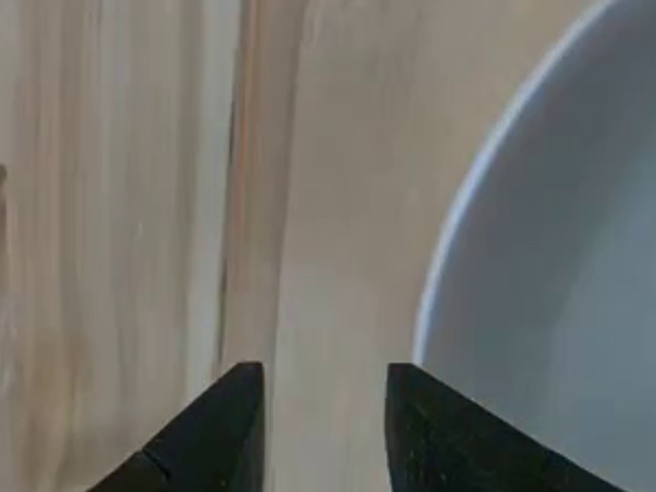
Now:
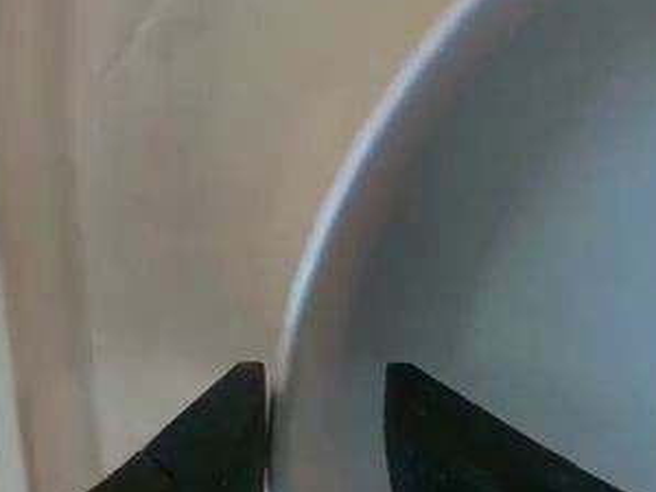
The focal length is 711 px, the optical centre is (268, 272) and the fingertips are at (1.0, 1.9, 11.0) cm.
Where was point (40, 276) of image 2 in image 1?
[257, 175]
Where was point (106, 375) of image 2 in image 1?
[292, 274]
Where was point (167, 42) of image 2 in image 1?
out of view
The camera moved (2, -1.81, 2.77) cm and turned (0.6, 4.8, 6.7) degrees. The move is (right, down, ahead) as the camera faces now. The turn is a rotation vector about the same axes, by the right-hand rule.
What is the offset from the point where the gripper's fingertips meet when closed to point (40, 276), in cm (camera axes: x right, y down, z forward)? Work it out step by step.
Same point in image 1: (257, 175)
Lens distortion: small
With the camera's turn undone = (257, 175) rotated by (-0.6, -4.8, -6.7) degrees = (187, 187)
Parallax in x = 187 - 40 = 147 px
Pixels from centre = 187 - 268 = -81 px
Depth = (focal length * move right - pixels from centre * move ahead) / parallax = (711 * 2 - (-81) * 2.77) / 147 = (1422 - (-224.37)) / 147 = 1646.37 / 147 = 11.2 cm
Right of the camera = (x - centre x) * depth / focal length = (40 - 268) * 11.2 / 711 = -3.6 cm
Down from the camera = (y - centre y) * depth / focal length = (276 - 272) * 11.2 / 711 = 0.1 cm
Offset = (right, down, depth) - fingertips = (-3.6, 0.1, 11.2) - (1.0, 1.9, 11.0) = (-4.6, -1.8, 0.2) cm
Between the fingers? maybe
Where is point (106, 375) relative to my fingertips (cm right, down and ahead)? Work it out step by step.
Same point in image 1: (292, 274)
Lens distortion: small
With the camera's turn undone = (292, 274) rotated by (-0.6, -4.8, -6.7) degrees = (233, 282)
Parallax in x = 233 - 106 = 127 px
Pixels from centre = 233 - 268 = -35 px
Depth = (focal length * move right - pixels from centre * move ahead) / parallax = (711 * 2 - (-35) * 2.77) / 127 = (1422 - (-96.95)) / 127 = 1518.95 / 127 = 12.0 cm
Right of the camera = (x - centre x) * depth / focal length = (106 - 268) * 12.0 / 711 = -2.7 cm
Down from the camera = (y - centre y) * depth / focal length = (375 - 272) * 12.0 / 711 = 1.7 cm
Offset = (right, down, depth) - fingertips = (-2.7, 1.7, 12.0) - (1.0, 1.9, 11.0) = (-3.7, -0.2, 1.0) cm
Between the fingers? maybe
